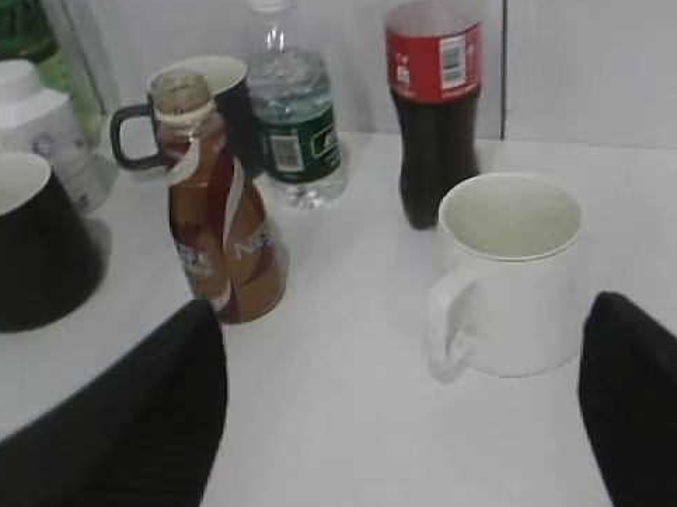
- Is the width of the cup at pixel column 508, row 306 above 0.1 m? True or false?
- false
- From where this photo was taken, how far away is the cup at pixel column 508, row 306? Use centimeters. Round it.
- around 35 cm
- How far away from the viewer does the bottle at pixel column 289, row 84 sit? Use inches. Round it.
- around 19 in
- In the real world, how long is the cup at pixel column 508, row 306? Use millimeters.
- around 115 mm
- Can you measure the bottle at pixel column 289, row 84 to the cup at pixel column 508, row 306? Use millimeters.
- around 225 mm
